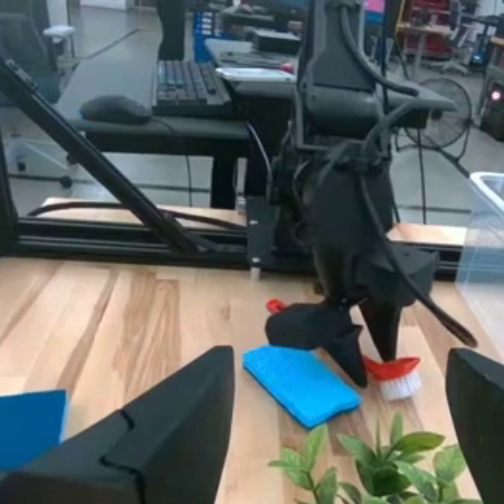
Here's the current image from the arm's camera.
Gripper needs clearance from the blue sponge located at column 290, row 372. Right or left?
1) left
2) right
=> 2
Which vertical direction in the image leads the gripper away from the blue sponge located at column 290, row 372?
1) up
2) down
=> 1
